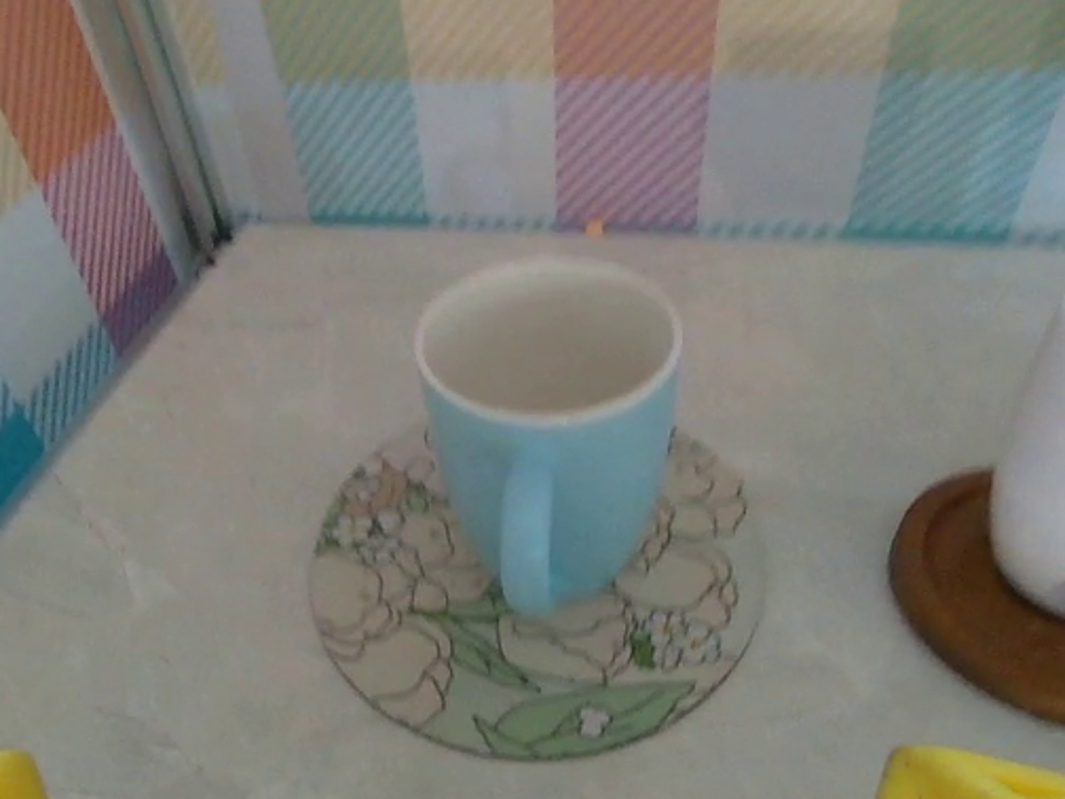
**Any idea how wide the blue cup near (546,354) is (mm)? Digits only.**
75

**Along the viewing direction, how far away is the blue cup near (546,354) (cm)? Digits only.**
29.2

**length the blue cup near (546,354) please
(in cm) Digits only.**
12.1

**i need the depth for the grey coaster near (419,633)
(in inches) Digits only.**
12.2

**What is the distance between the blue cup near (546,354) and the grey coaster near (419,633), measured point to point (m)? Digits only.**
0.112

